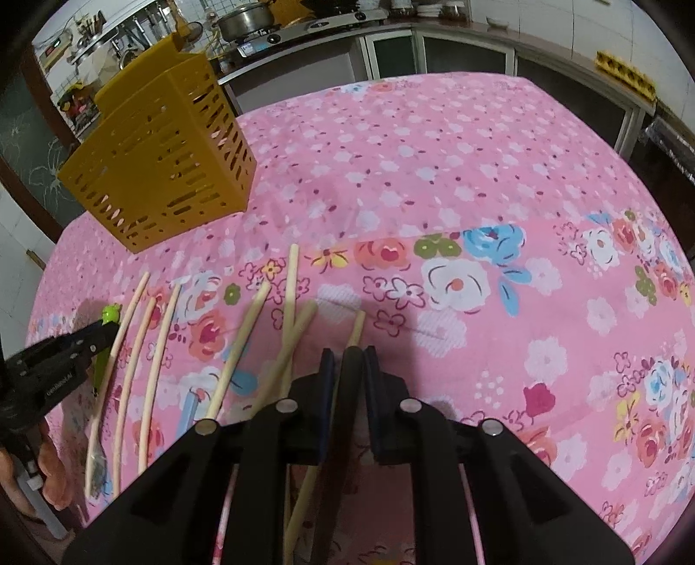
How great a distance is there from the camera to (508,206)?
0.15 meters

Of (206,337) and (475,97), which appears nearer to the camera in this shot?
(206,337)

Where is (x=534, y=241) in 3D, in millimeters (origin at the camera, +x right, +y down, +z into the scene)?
(115, -27, 135)

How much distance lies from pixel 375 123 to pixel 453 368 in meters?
0.23

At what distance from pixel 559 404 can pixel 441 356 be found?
7.0 cm

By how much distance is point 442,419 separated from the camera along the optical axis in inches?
2.75

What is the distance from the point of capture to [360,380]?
119 mm

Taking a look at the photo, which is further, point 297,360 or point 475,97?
point 475,97

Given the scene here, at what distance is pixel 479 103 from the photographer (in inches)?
8.88

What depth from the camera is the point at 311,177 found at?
0.649ft

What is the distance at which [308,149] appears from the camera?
222mm

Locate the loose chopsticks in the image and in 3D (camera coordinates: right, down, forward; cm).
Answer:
(245, 336), at (-5.8, 2.9, 14.1)

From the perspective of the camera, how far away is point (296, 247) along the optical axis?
16.5cm

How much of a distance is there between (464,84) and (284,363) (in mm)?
381

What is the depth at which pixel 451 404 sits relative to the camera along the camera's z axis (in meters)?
0.11

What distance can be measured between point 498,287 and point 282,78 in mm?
1139

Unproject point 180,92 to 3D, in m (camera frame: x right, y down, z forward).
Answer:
(-0.104, -0.120, 0.109)

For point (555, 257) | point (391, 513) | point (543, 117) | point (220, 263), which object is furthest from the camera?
point (543, 117)
